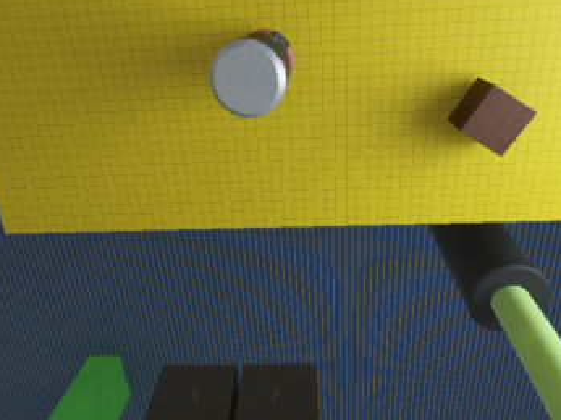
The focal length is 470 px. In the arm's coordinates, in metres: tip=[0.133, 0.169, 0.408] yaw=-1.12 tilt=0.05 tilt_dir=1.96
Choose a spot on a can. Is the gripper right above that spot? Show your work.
Can: pixel (251, 73)
Going straight down, the gripper lands at: (303, 84)
Error right in the picture ≈ -0.031 m
Error up in the picture ≈ 0.028 m
Picture right, in the arm's axes = (cos(yaw), sin(yaw)) = (cos(-1.12), sin(-1.12)) = (0.436, -0.900)
Picture up, in the arm's axes = (-sin(yaw), cos(yaw)) = (0.900, 0.436)
Move = error right * picture right + error up * picture up = -0.031 * (0.436, -0.900) + 0.028 * (0.900, 0.436) = (0.012, 0.040) m
Target = tip + move = (0.133, 0.169) + (0.012, 0.040) = (0.145, 0.209) m
Distance to move = sqrt(0.012^2 + 0.040^2) = 0.042 m
Lined up (within 0.02 m)? 0.042 >= 0.02, so no
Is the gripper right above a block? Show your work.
Block: pixel (490, 117)
Going straight down, the gripper lands at: (303, 84)
Error right in the picture ≈ 0.165 m
Error up in the picture ≈ -0.019 m
Picture right, in the arm's axes = (cos(yaw), sin(yaw)) = (cos(-1.12), sin(-1.12)) = (0.436, -0.900)
Picture up, in the arm's axes = (-sin(yaw), cos(yaw)) = (0.900, 0.436)
Move = error right * picture right + error up * picture up = 0.165 * (0.436, -0.900) + (-0.019) * (0.900, 0.436) = (0.055, -0.157) m
Target = tip + move = (0.133, 0.169) + (0.055, -0.157) = (0.188, 0.012) m
Distance to move = sqrt(0.055^2 + (-0.157)^2) = 0.166 m
Lined up (within 0.02 m)? 0.166 >= 0.02, so no
